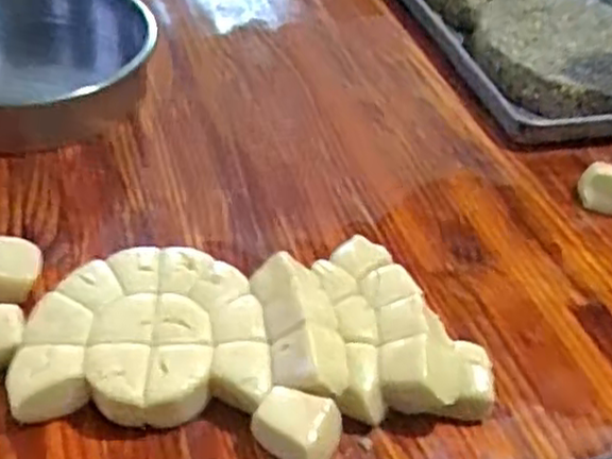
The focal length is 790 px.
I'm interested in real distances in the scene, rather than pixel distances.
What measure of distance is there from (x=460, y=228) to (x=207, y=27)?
56.6 cm

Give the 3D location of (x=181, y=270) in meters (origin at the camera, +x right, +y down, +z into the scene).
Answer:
(-0.113, 0.037, 0.724)

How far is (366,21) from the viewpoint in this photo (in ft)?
3.951

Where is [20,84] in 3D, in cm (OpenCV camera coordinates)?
(-37.4, -19.0, 104.4)

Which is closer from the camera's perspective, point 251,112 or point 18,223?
point 18,223

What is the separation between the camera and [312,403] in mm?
626

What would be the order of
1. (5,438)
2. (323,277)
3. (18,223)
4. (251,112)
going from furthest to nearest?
(251,112) > (18,223) > (323,277) > (5,438)

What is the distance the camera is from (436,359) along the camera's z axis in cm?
67.3

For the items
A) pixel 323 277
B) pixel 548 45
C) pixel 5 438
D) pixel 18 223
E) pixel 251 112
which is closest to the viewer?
pixel 5 438

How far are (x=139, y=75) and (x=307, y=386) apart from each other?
53.0cm

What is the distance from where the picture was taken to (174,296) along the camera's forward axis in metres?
0.705

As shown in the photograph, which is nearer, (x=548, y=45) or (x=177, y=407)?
(x=177, y=407)

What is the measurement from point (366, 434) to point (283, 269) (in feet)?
0.517

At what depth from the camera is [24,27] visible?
42.11 inches

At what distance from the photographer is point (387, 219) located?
87.4 cm

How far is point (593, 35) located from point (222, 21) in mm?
553

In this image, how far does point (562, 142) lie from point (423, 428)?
0.524m

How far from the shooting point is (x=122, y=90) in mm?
1020

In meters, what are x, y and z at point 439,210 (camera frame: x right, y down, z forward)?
(0.150, -0.021, 0.890)

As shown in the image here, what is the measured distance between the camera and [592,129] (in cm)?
103.0

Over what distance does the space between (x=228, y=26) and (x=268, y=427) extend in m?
0.770

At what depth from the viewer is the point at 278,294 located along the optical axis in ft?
2.280

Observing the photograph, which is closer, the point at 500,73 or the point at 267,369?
the point at 267,369
